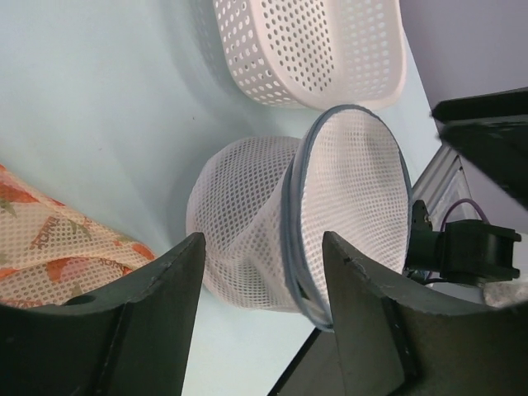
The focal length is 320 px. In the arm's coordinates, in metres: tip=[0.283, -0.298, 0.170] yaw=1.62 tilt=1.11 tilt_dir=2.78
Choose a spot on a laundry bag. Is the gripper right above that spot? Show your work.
Laundry bag: pixel (266, 198)
Spot straight below the gripper: (147, 235)
Gap right in the image ≈ 0.050 m
Gap up in the image ≈ 0.027 m
Image right, in the arm's axes = (cos(yaw), sin(yaw)) = (cos(1.62), sin(1.62)) = (-0.049, 0.999)
Image up, in the arm's axes = (-sin(yaw), cos(yaw)) = (-0.999, -0.049)
Move = gap right * image right + gap up * image up = 0.050 * (-0.049, 0.999) + 0.027 * (-0.999, -0.049) = (-0.029, 0.049) m
New position = tip + move = (0.283, -0.298) + (-0.029, 0.049) = (0.254, -0.249) m
Distance to move = sqrt((-0.029)^2 + 0.049^2) = 0.057 m
Lined up (within 0.02 m)? 0.057 >= 0.02, so no
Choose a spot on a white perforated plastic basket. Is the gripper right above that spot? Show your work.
White perforated plastic basket: pixel (318, 54)
Spot straight below the gripper: (147, 235)
Gap right in the image ≈ 0.211 m
Gap up in the image ≈ 0.231 m
Image right, in the arm's axes = (cos(yaw), sin(yaw)) = (cos(1.62), sin(1.62)) = (-0.049, 0.999)
Image up, in the arm's axes = (-sin(yaw), cos(yaw)) = (-0.999, -0.049)
Move = gap right * image right + gap up * image up = 0.211 * (-0.049, 0.999) + 0.231 * (-0.999, -0.049) = (-0.241, 0.199) m
New position = tip + move = (0.283, -0.298) + (-0.241, 0.199) = (0.042, -0.099) m
Distance to move = sqrt((-0.241)^2 + 0.199^2) = 0.313 m
Lined up (within 0.02 m)? 0.313 >= 0.02, so no
